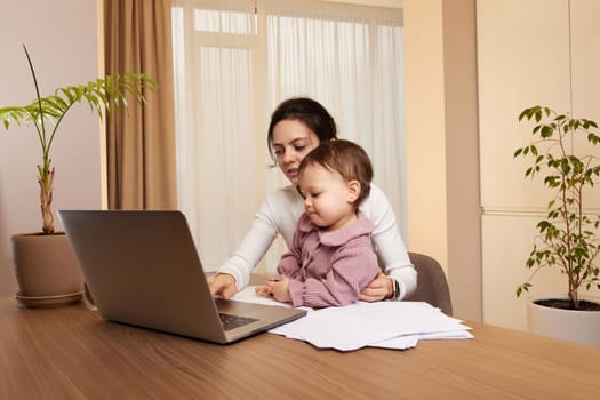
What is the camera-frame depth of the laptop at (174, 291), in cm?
81.6
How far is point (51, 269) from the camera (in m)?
1.148
